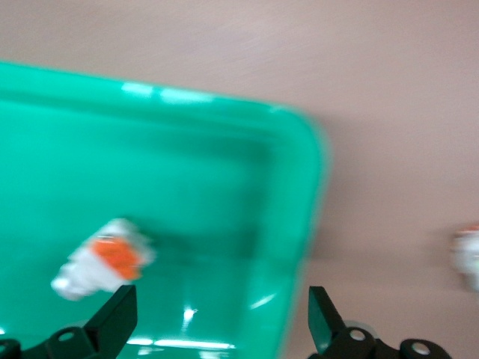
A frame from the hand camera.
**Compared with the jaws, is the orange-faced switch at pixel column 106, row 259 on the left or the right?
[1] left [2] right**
1

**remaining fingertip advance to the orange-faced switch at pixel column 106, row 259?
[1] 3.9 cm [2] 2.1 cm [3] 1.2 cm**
1

